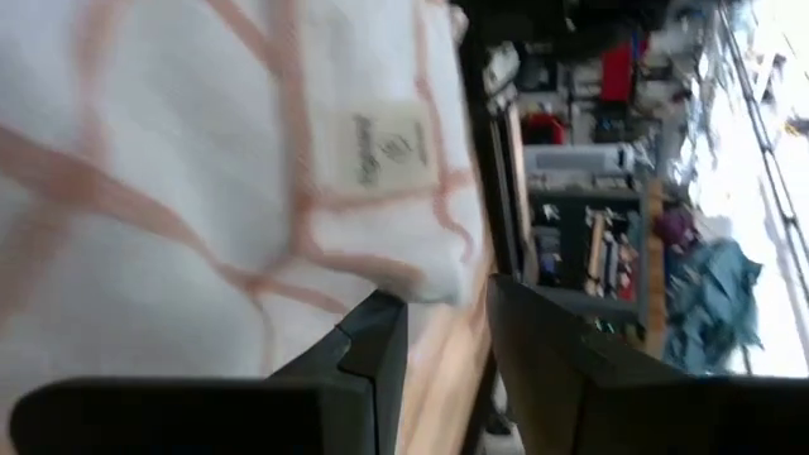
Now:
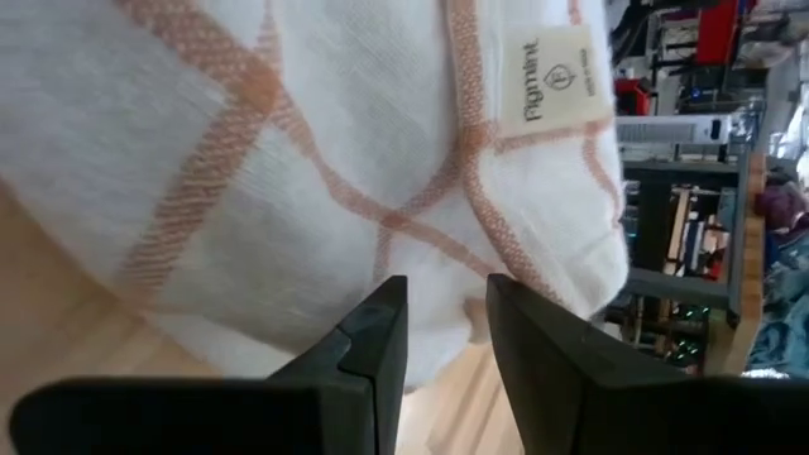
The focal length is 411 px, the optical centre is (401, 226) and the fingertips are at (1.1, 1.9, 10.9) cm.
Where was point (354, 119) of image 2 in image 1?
[202, 197]
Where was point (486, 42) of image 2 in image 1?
[315, 116]
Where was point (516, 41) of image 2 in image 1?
[349, 115]
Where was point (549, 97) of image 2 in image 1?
[385, 165]
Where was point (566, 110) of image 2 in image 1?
[403, 176]
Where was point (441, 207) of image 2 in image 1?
[295, 266]
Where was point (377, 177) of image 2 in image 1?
[232, 247]
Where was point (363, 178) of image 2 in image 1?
[221, 250]
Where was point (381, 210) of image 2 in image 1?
[242, 275]
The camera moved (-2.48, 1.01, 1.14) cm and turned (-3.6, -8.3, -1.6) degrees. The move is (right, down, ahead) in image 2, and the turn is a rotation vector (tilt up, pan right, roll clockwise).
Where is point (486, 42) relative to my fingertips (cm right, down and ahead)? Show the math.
In image 1: (315, 116)
Lens distortion: small
Corrected for the turn = (315, 116) rotated by (3.6, 8.3, 1.6) degrees = (378, 89)
Shift in x = 378 - 486 = -108 px
Pixels from centre = 378 - 401 = -23 px
Depth = (focal length * move right - pixels from centre * move ahead) / shift = (411 * (-2.48) - (-23) * 1.14) / (-108) = (-1019.28 - (-26.22)) / (-108) = -993.06 / (-108) = 9.2 cm
Right of the camera = (x - centre x) * depth / focal length = (486 - 401) * 9.2 / 411 = 1.9 cm
Down from the camera = (y - centre y) * depth / focal length = (42 - 226) * 9.2 / 411 = -4.1 cm
Offset = (right, down, depth) - fingertips = (1.9, -4.1, 9.2) - (1.1, 1.9, 10.9) = (0.8, -6.0, -1.7) cm
Between the fingers? no
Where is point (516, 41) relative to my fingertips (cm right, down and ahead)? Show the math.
In image 1: (349, 115)
Lens distortion: small
Corrected for the turn = (349, 115) rotated by (3.6, 8.3, 1.6) degrees = (412, 87)
Shift in x = 412 - 516 = -104 px
Pixels from centre = 412 - 401 = 11 px
Depth = (focal length * move right - pixels from centre * move ahead) / shift = (411 * (-2.48) - 11 * 1.14) / (-104) = (-1019.28 - 12.54) / (-104) = -1031.82 / (-104) = 9.9 cm
Right of the camera = (x - centre x) * depth / focal length = (516 - 401) * 9.9 / 411 = 2.8 cm
Down from the camera = (y - centre y) * depth / focal length = (41 - 226) * 9.9 / 411 = -4.5 cm
Offset = (right, down, depth) - fingertips = (2.8, -4.5, 9.9) - (1.1, 1.9, 10.9) = (1.7, -6.4, -1.0) cm
Between the fingers? no
